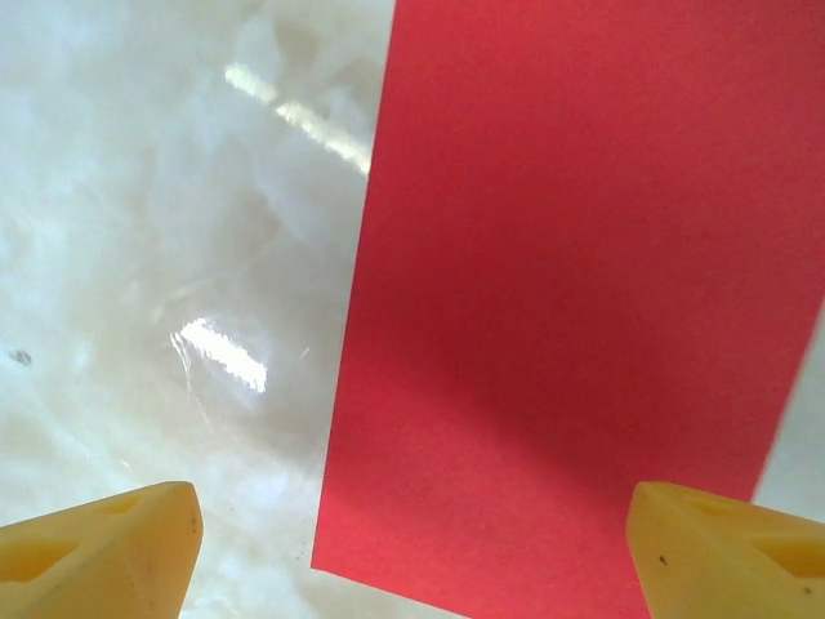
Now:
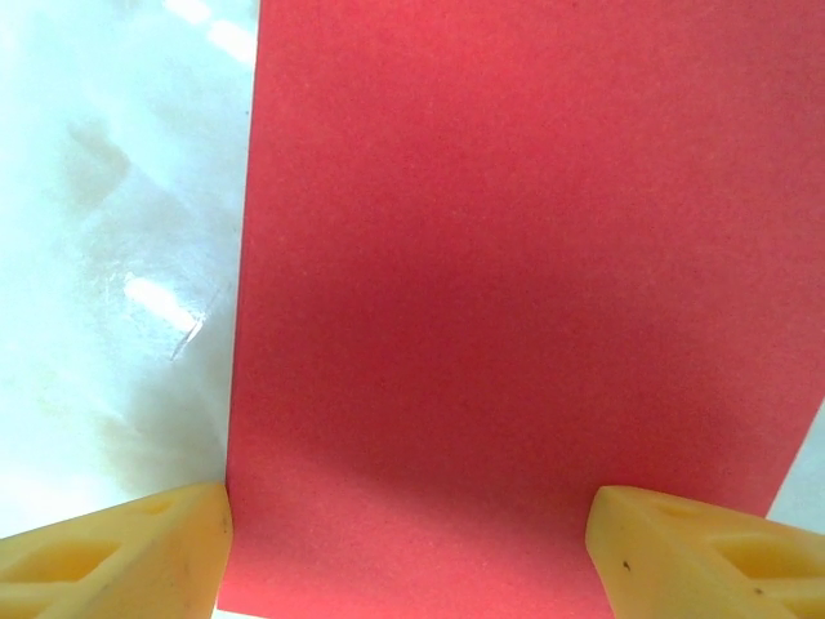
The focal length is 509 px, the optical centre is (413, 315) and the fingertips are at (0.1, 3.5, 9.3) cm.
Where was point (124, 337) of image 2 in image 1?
[262, 348]
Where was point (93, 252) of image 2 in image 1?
[247, 287]
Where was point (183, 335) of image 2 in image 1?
[302, 348]
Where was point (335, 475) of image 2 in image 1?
[415, 457]
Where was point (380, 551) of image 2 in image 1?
[449, 525]
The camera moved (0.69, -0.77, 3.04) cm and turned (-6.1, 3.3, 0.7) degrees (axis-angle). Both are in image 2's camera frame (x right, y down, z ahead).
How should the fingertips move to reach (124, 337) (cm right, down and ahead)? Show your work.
Match in image 1: (262, 348)
Lens distortion: small
Without the rotation = (262, 348) rotated by (6.1, -3.3, -0.7) degrees = (230, 296)
Disparity in x = 230 - 124 = 106 px
Pixels from centre = 230 - 413 = -183 px
Depth = (focal length * move right - pixels from centre * move ahead) / disparity = (509 * 0.69 - (-183) * 3.04) / 106 = (351.21 - (-556.32)) / 106 = 907.53 / 106 = 8.6 cm
Right of the camera = (x - centre x) * depth / focal length = (124 - 413) * 8.6 / 509 = -4.9 cm
Down from the camera = (y - centre y) * depth / focal length = (337 - 315) * 8.6 / 509 = 0.4 cm
Offset = (right, down, depth) - fingertips = (-4.9, 0.4, 8.6) - (0.1, 3.5, 9.3) = (-5.0, -3.1, -0.7) cm
If I closed now, would that point be between the fingertips? no
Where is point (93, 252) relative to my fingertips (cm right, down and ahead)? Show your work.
Match in image 1: (247, 287)
Lens distortion: small
Without the rotation = (247, 287) rotated by (6.1, -3.3, -0.7) degrees = (211, 233)
Disparity in x = 211 - 93 = 118 px
Pixels from centre = 211 - 413 = -202 px
Depth = (focal length * move right - pixels from centre * move ahead) / disparity = (509 * 0.69 - (-202) * 3.04) / 118 = (351.21 - (-614.08)) / 118 = 965.29 / 118 = 8.2 cm
Right of the camera = (x - centre x) * depth / focal length = (93 - 413) * 8.2 / 509 = -5.2 cm
Down from the camera = (y - centre y) * depth / focal length = (252 - 315) * 8.2 / 509 = -1.0 cm
Offset = (right, down, depth) - fingertips = (-5.2, -1.0, 8.2) - (0.1, 3.5, 9.3) = (-5.3, -4.5, -1.1) cm
If I closed now, would that point be between the fingertips? no
